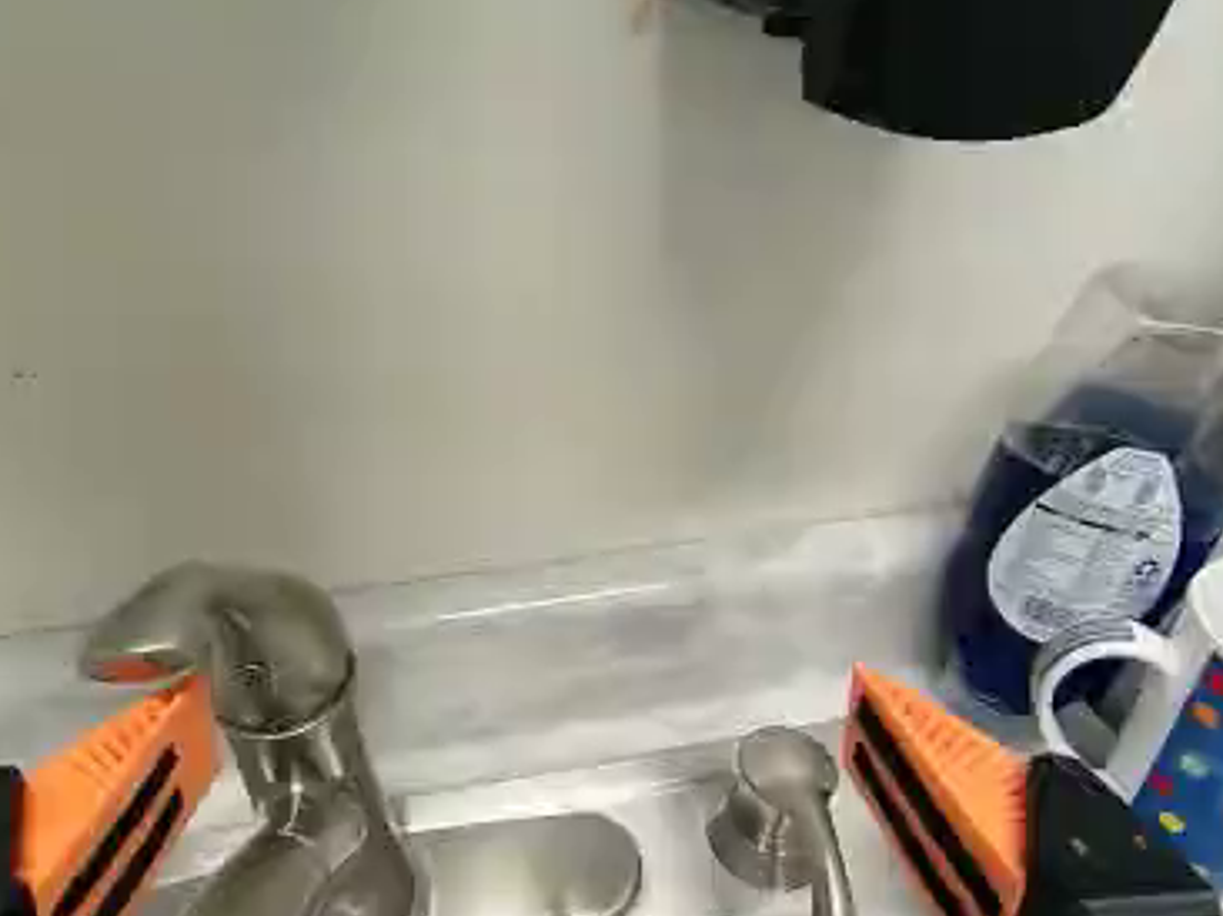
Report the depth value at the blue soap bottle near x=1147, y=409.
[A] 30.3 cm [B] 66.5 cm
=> A
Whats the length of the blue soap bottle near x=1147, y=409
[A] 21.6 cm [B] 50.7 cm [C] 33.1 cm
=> A
